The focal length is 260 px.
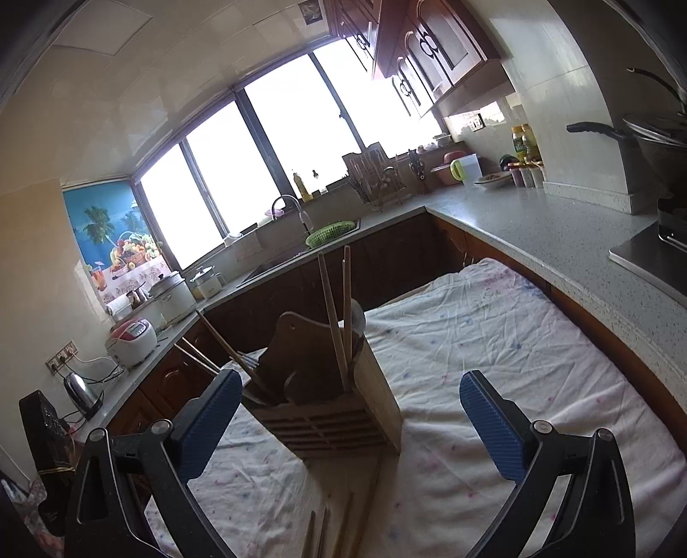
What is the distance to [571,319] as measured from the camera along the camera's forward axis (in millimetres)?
288

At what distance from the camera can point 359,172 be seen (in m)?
1.425

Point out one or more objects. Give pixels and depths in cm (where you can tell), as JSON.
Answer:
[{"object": "wooden utensil holder", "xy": [331, 421], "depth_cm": 23.3}, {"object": "kettle", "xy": [82, 391]}]

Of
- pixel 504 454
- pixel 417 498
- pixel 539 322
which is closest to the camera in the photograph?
pixel 504 454

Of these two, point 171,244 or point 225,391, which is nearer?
point 225,391

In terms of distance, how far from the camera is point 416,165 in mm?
1340

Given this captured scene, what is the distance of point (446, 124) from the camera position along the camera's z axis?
1464 mm

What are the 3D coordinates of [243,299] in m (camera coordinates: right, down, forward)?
(-0.572, 0.032, 1.358)

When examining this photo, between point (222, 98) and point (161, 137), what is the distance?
2.088 feet

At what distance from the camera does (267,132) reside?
155.7cm

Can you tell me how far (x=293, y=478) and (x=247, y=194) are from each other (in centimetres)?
191.5

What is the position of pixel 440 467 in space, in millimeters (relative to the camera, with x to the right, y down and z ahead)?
(91, 172, 209)

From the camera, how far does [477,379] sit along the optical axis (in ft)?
0.305

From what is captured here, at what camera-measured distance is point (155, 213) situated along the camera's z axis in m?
1.809

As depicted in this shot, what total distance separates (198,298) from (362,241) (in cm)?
128.8

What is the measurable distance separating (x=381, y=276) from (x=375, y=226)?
0.790 feet

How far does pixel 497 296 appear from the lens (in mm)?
405
